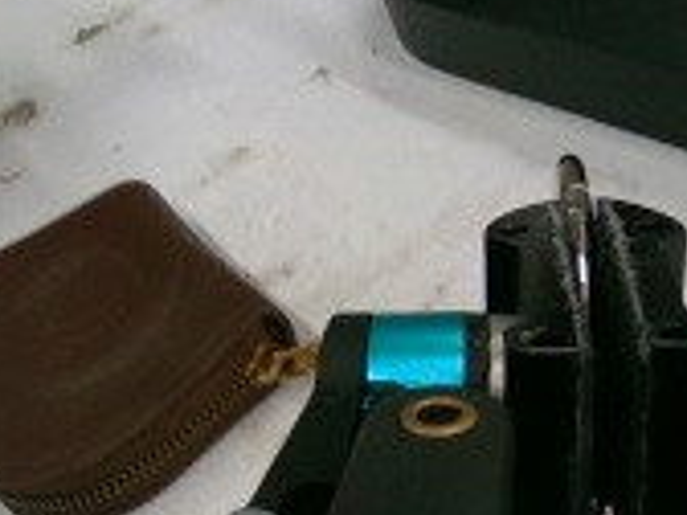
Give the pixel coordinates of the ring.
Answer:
(574, 247)

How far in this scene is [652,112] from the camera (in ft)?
0.824

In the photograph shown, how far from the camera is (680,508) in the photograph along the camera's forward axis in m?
0.083

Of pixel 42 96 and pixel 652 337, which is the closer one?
pixel 652 337

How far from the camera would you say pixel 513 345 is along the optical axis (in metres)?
0.084

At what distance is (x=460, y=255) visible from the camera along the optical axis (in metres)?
0.256

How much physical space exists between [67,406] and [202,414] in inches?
1.26

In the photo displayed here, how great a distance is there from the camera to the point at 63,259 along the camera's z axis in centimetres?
28.1

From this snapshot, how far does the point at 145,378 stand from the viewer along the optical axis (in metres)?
0.230

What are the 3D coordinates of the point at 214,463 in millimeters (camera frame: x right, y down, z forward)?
(-32, 53, 235)

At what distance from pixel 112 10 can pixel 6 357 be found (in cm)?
28.3

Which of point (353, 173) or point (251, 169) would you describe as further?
point (251, 169)

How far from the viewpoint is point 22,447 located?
22.7cm

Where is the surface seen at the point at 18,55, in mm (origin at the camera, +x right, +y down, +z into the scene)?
(-159, -101, 493)

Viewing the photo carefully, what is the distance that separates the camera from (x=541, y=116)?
0.950ft

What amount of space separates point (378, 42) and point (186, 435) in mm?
196

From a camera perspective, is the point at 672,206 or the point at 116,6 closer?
the point at 672,206

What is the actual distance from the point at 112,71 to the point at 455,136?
20.3 cm
